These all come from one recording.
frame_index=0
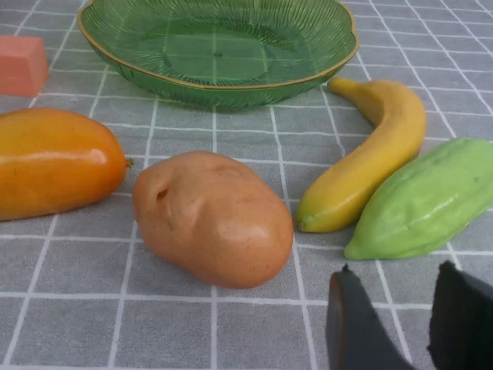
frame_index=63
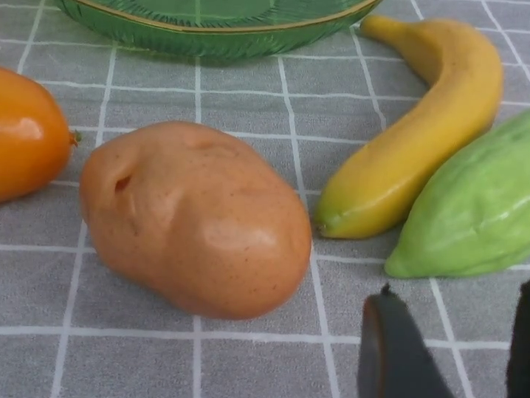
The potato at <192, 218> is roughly 4 inches across.
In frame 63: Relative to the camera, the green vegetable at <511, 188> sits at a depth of 10 inches.
